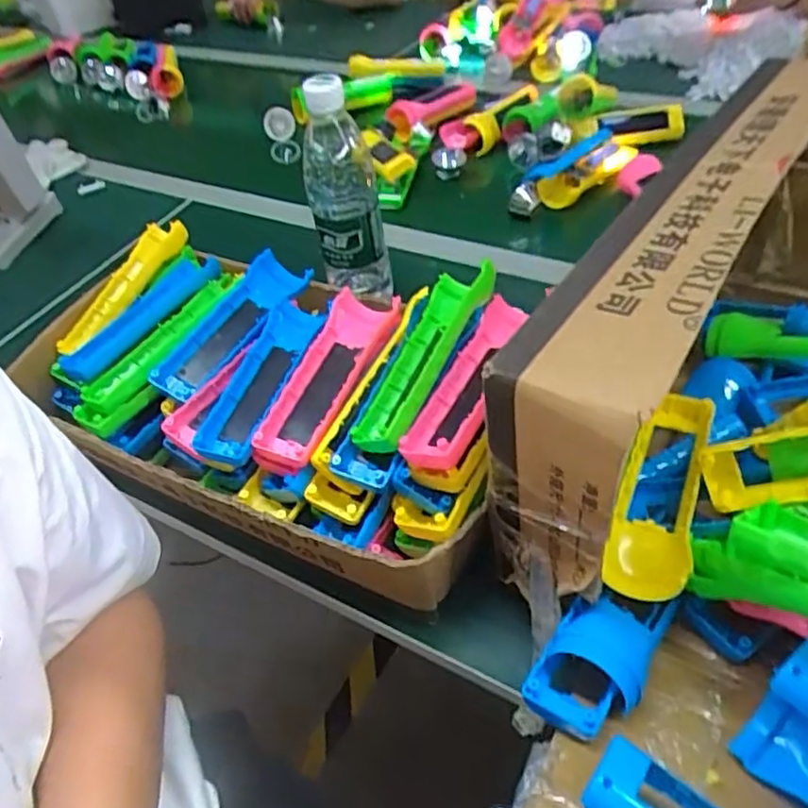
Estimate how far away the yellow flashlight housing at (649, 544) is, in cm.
40.3
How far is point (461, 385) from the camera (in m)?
0.427
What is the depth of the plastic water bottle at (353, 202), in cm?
60.8
